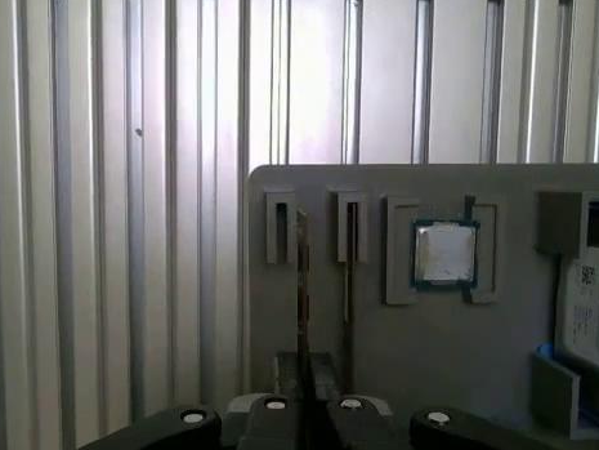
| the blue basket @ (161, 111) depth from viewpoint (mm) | Blue basket not visible |
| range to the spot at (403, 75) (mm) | 282 |
